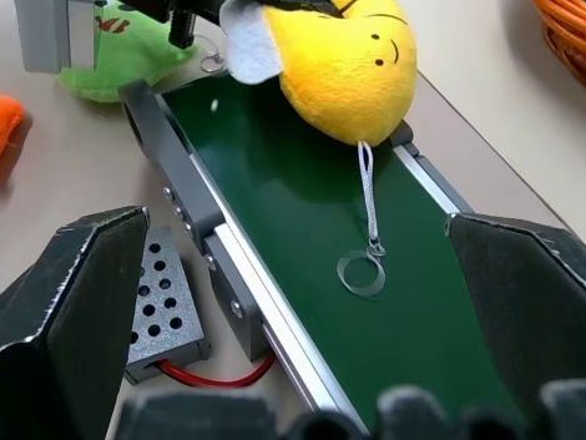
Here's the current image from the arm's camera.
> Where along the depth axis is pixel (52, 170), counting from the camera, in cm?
27.8 centimeters
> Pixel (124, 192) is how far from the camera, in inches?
10.9 inches
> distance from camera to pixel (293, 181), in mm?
224 millimeters
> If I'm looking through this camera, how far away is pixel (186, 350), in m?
0.217 meters
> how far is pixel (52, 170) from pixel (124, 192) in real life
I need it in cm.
4.5 centimeters
